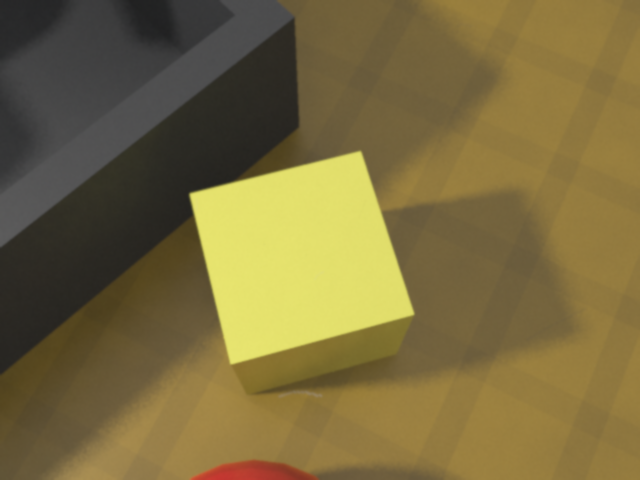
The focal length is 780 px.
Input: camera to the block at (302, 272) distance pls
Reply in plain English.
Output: The block at (302, 272) has a depth from the camera of 0.244 m.
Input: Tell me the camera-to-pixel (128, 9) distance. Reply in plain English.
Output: The distance between the lens and pixel (128, 9) is 0.343 m.
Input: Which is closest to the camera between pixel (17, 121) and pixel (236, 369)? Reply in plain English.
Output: Between pixel (17, 121) and pixel (236, 369), the one that comes first in depth is pixel (236, 369).
